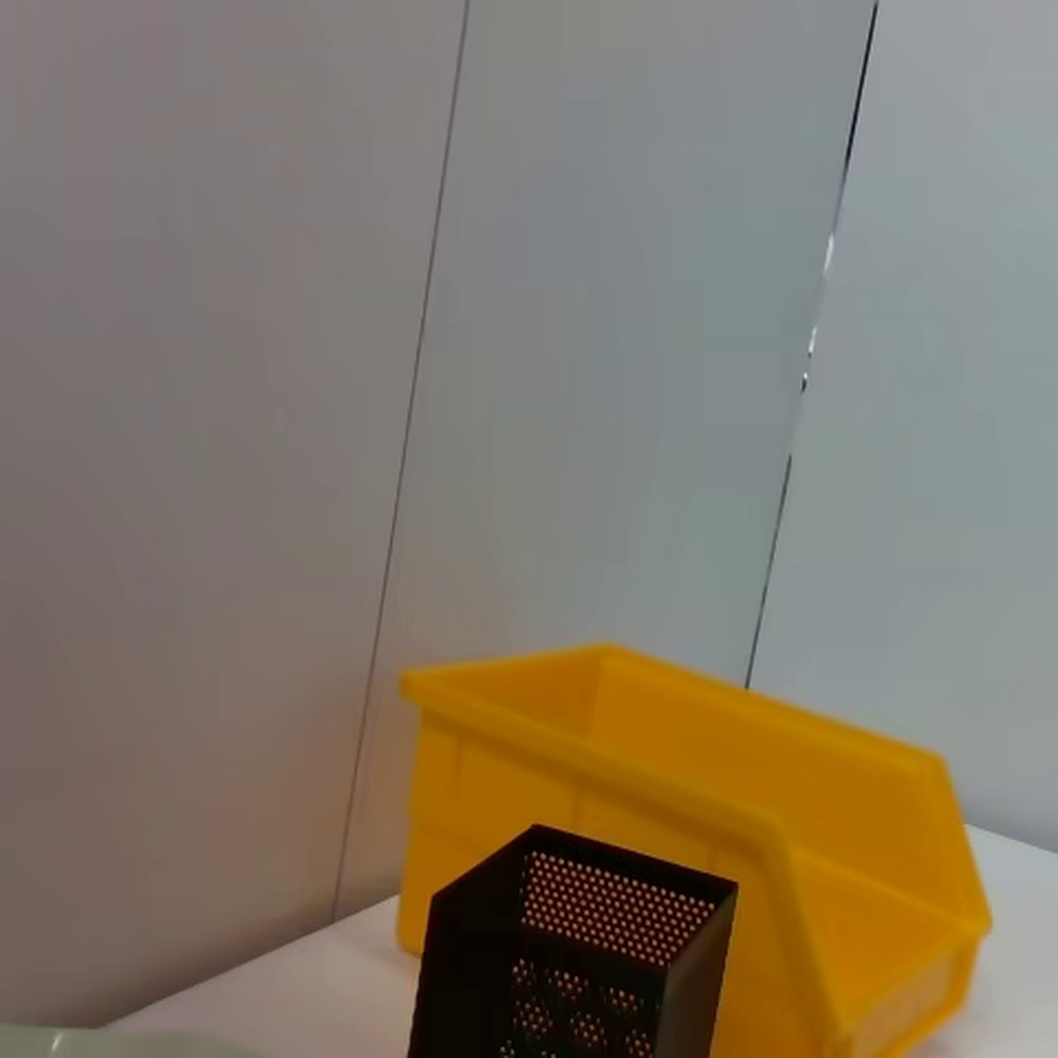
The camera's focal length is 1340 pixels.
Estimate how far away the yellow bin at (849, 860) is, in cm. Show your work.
Physical size ≈ 23.9 cm
Edges: (416, 766), (975, 957)
Apparent size = sqrt((975 - 416)^2 + (957 - 766)^2) = 591 px
Distance = focal length * physical size / apparent size = 1340 * 23.9 / 591 = 54.2 cm
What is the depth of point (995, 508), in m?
0.886
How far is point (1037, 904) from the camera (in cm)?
75.0
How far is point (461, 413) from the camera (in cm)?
60.1
